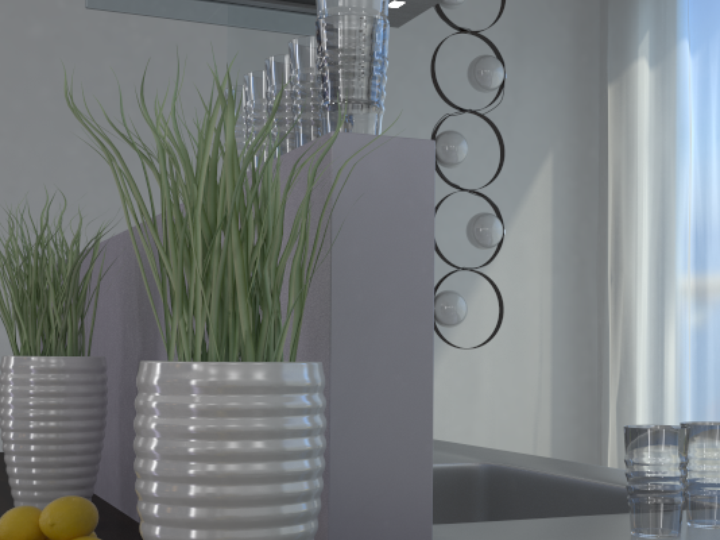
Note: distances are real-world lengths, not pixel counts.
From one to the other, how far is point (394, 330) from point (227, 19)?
2309 millimetres

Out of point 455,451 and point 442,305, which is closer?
point 455,451

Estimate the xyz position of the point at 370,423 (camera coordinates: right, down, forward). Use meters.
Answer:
(0.01, 0.13, 1.05)

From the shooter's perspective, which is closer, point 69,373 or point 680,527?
point 680,527

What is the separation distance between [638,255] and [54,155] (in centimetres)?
280

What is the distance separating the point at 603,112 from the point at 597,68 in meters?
0.28

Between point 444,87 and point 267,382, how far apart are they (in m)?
5.10

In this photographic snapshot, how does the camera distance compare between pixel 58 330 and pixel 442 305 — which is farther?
pixel 442 305

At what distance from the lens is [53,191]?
4.31 meters

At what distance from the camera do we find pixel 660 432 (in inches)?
49.3

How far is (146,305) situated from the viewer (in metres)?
1.77

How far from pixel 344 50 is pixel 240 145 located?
331 mm

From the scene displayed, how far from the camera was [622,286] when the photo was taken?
228 inches

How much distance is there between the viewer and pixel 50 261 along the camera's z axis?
1.72m

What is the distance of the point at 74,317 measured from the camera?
1736 millimetres

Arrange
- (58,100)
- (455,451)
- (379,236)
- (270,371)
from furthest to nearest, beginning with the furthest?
(58,100) → (455,451) → (379,236) → (270,371)

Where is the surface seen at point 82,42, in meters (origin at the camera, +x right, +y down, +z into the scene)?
(-0.98, -0.80, 4.38)

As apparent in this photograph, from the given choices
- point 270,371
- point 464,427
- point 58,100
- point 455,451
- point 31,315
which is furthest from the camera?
point 464,427

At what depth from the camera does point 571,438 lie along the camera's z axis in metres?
6.01

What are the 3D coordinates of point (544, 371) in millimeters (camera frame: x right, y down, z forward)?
(929, 514, 5976)

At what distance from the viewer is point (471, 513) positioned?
86.0 inches

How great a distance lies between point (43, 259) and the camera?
5.57 feet

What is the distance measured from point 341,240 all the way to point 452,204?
483 centimetres
